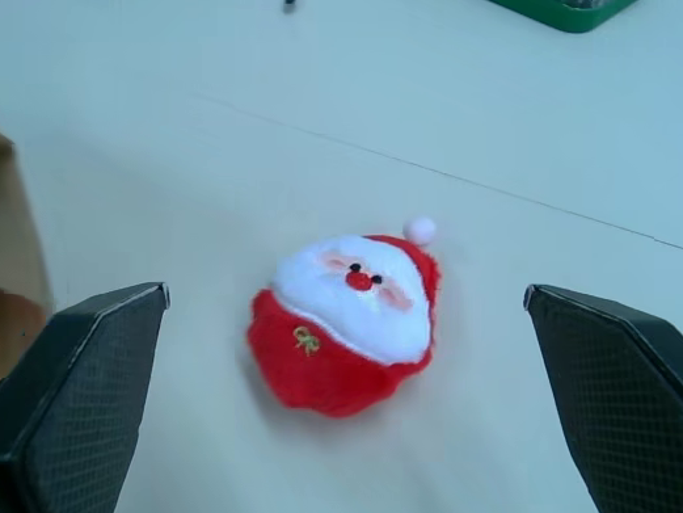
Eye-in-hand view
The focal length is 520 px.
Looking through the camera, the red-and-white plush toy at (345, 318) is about 18.0 centimeters away.
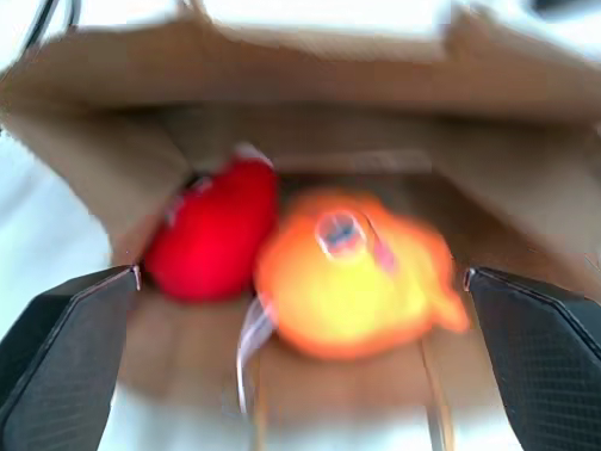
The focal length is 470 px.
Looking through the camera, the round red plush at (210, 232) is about 21.3 centimeters away.
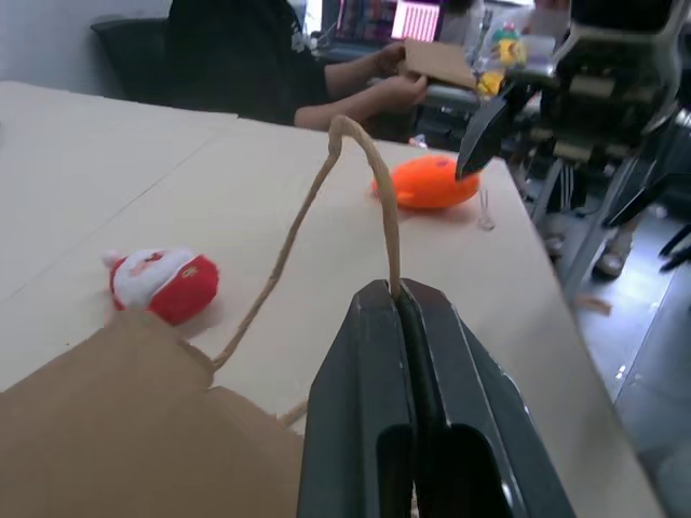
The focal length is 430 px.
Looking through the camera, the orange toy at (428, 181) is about 44.3 centimeters away.
